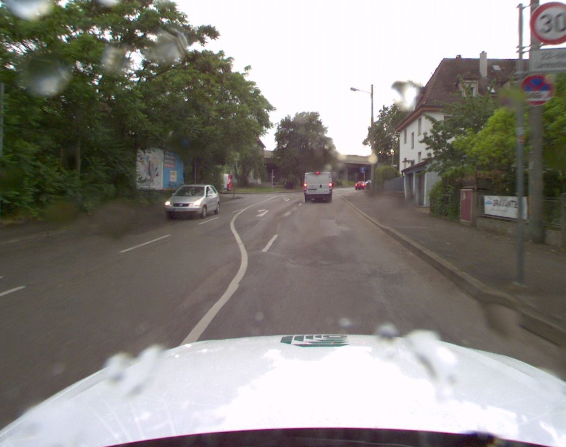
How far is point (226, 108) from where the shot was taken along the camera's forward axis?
90.4ft

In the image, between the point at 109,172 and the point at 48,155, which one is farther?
the point at 109,172

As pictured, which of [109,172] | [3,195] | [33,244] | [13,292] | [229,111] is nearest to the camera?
[13,292]

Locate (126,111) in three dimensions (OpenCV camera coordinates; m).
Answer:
(-5.82, -4.18, 15.38)

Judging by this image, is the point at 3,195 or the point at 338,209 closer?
the point at 3,195

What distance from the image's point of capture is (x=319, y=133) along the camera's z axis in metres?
75.3

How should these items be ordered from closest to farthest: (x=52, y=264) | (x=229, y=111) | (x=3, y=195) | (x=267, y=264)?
(x=267, y=264), (x=52, y=264), (x=3, y=195), (x=229, y=111)

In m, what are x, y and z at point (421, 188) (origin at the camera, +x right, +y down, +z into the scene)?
(8.74, -2.21, 24.90)

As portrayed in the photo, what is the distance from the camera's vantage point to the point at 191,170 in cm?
3510

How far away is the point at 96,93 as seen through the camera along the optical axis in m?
14.8

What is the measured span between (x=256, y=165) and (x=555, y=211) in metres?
56.0

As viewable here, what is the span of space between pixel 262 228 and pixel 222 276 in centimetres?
701

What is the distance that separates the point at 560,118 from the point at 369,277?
224 inches

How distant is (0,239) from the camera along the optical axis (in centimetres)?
1063

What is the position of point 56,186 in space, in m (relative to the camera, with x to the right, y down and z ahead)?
(-8.30, -1.40, 15.57)

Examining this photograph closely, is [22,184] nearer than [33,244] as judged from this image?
No

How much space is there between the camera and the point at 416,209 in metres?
20.5

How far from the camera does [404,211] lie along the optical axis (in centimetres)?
1983

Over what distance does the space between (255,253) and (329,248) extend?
5.54ft

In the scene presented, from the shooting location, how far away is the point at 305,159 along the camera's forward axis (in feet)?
232

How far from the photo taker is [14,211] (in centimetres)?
1383

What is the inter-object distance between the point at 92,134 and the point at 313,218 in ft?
30.9

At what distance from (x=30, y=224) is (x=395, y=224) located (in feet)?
37.7
